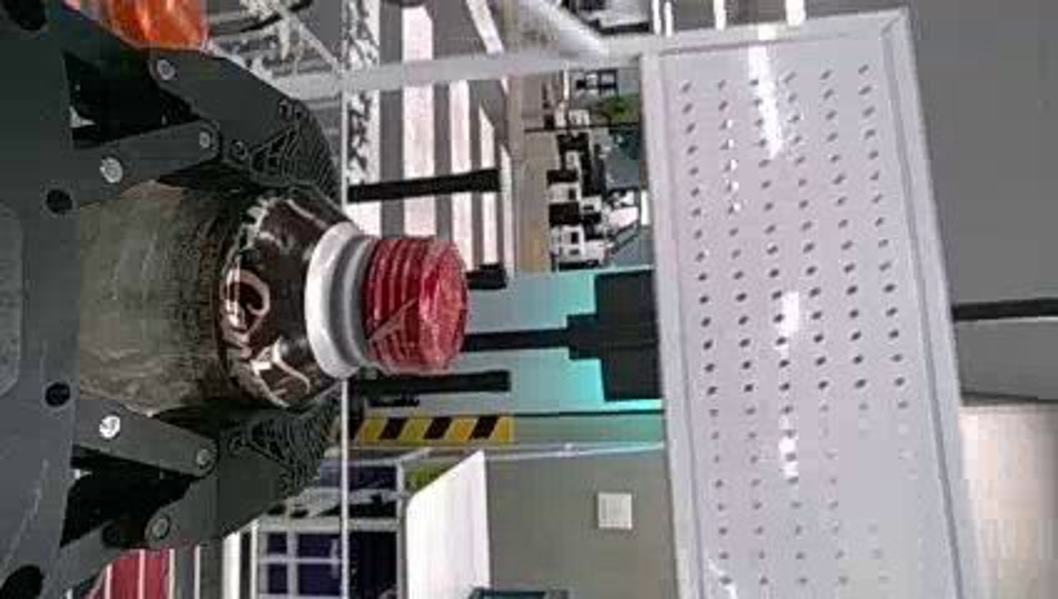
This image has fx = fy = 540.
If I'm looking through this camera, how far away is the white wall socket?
198.1 centimeters

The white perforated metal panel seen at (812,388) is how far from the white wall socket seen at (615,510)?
176.8 centimeters

